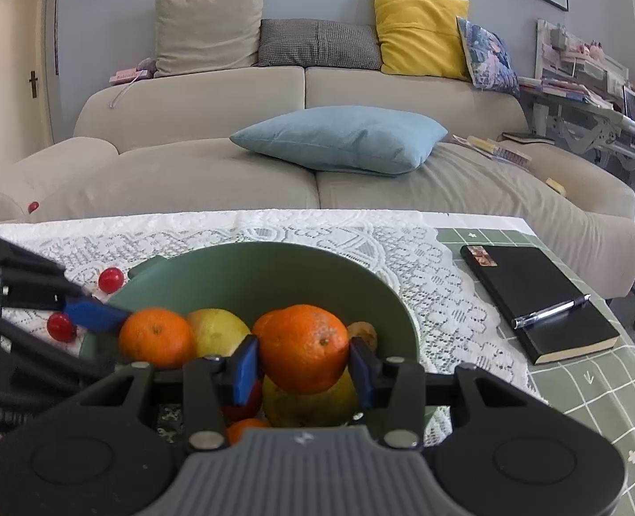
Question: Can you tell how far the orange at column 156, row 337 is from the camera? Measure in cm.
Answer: 15.8 centimetres

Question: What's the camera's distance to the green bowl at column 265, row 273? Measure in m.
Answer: 0.263 metres

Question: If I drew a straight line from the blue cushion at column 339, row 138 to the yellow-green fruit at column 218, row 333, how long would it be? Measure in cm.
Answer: 56.0 centimetres

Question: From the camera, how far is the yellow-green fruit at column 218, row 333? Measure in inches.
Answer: 8.2 inches

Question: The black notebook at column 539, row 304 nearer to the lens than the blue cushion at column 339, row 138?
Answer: yes

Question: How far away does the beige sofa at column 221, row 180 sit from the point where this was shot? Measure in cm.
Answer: 65.9 centimetres

